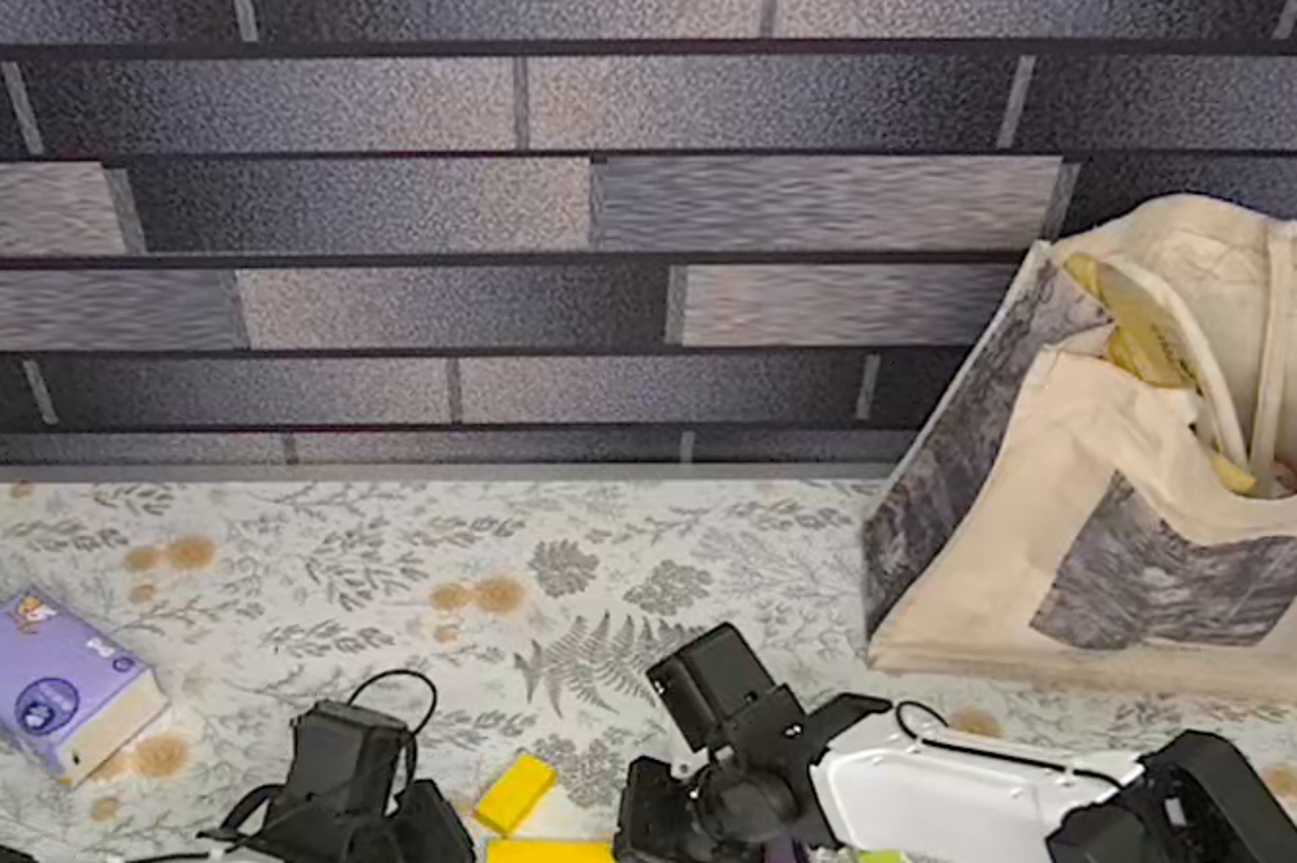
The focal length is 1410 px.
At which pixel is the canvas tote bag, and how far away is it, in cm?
(1157, 444), 88.9 cm
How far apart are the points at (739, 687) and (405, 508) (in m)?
0.484
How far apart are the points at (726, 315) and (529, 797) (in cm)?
43.0
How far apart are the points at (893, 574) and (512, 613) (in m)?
0.307
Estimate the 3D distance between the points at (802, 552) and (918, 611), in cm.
14.7
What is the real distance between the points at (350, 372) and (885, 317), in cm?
44.9
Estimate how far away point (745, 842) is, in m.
0.854
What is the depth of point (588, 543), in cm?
119.5
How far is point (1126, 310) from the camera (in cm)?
97.9
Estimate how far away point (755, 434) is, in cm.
125.7
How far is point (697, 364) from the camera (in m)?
1.196
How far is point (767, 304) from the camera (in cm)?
114.6
